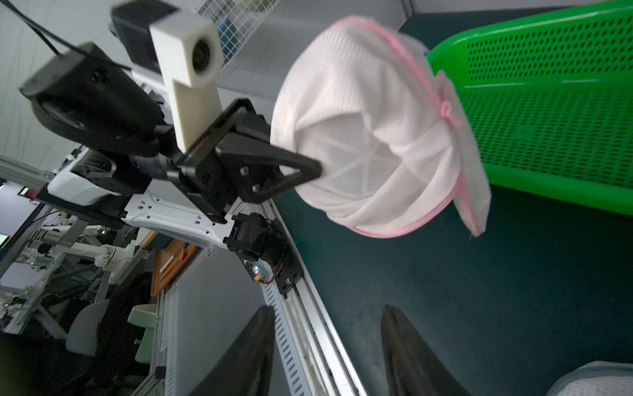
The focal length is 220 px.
Gripper needs to go left or right to reach the laundry bag at [359, 113]?
Right.
Depth estimate for the pink edging at [444, 110], please. [cm] No need to be exact. Spell it out.
Fifteen centimetres.
how to center the jaws on the pink edging at [444, 110]? left or right, up or down, how much
[cm] No need to be exact. Spell it out.
Right eight centimetres; up seven centimetres.
how far till the fingertips are even with the laundry bag at [359, 113]
[cm] No need to be exact. Spell it out.
Eight centimetres.
Along the gripper frame's vertical axis, how far is the laundry bag at [359, 113] from where the gripper points (cm)? No need to be exact. Spell it out.
Up seven centimetres.
